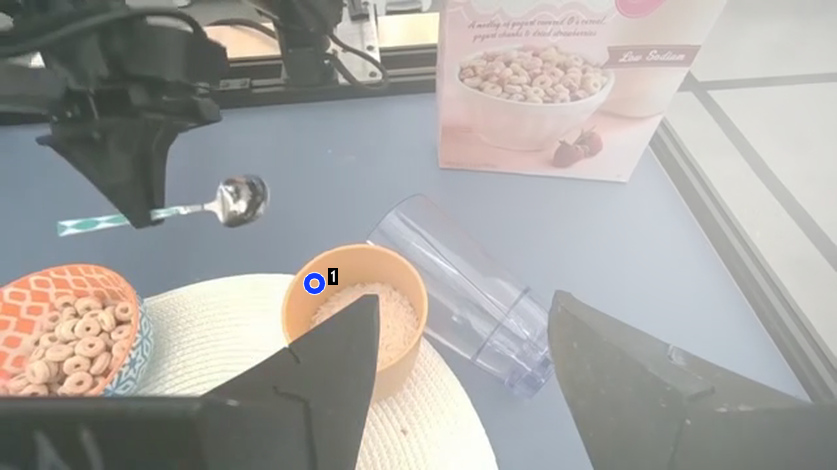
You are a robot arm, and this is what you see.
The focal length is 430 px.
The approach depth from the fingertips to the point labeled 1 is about 5 in.
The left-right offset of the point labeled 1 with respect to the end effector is 3 in left.
